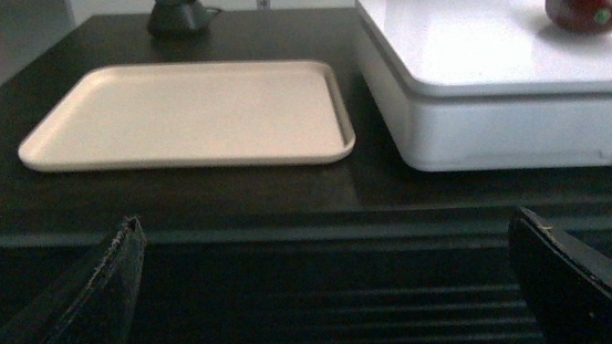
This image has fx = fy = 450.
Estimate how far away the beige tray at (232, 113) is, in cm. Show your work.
True size ≈ 30.6 cm
Edge pixels: (43, 119), (344, 110)
Size in pixels = √((344 − 43)² + (119 − 110)²) = 301 px
Distance = focal length × true size ÷ size in pixels = 450 × 30.6 ÷ 301 = 45.7 cm
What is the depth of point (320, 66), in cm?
55.5
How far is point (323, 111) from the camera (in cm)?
47.0
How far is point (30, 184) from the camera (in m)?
0.38
